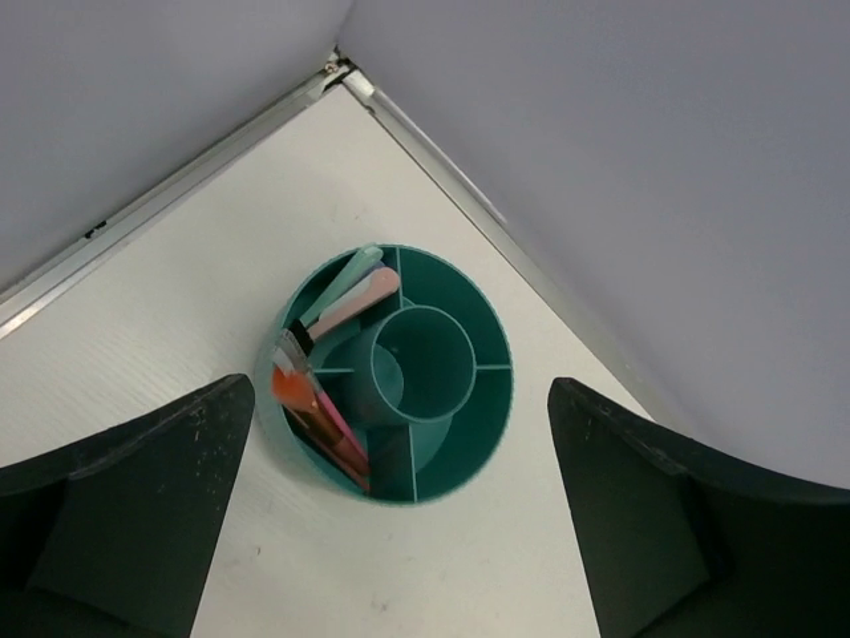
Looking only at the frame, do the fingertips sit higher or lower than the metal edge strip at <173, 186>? lower
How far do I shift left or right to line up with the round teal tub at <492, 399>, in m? right by 0.051m
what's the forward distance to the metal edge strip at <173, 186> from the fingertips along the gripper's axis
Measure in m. around 0.225m
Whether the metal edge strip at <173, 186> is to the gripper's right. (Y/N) N
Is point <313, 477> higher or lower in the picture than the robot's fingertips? lower
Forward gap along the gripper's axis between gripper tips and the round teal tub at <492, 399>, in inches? around 3.7in
